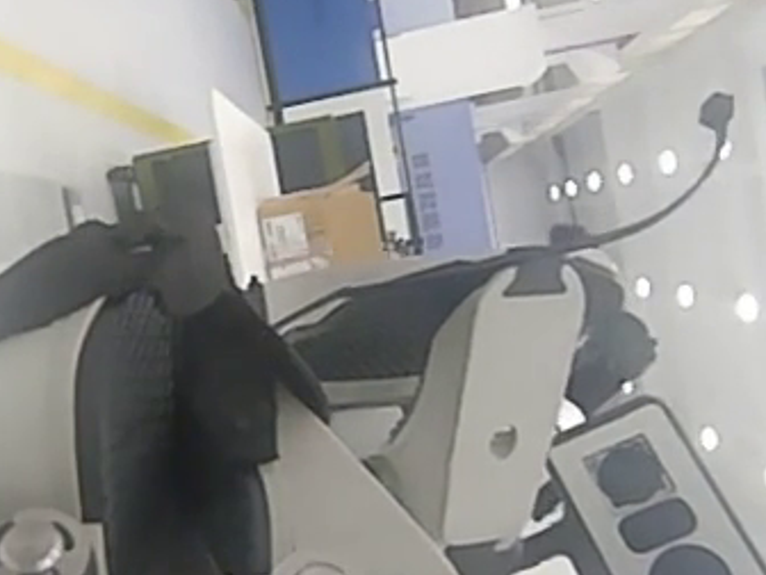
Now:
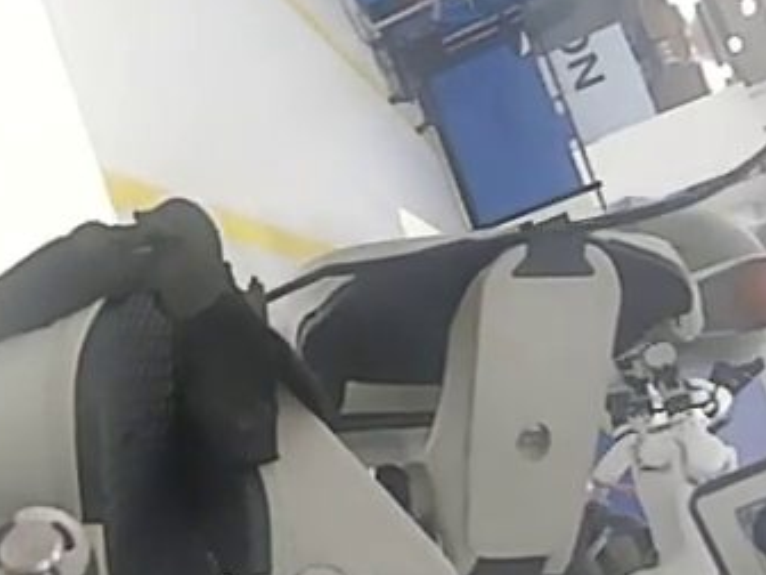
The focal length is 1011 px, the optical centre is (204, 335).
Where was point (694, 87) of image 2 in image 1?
out of view
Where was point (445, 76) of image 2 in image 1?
out of view
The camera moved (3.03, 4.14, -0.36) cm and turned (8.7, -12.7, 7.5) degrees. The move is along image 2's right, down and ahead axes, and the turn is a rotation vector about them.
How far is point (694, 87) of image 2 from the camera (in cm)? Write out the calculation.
In image 1: out of view, so can't triangulate
Depth by eye ≈ 598.3 cm
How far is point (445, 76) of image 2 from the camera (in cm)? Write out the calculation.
In image 1: out of view, so can't triangulate
Depth by eye ≈ 590.0 cm
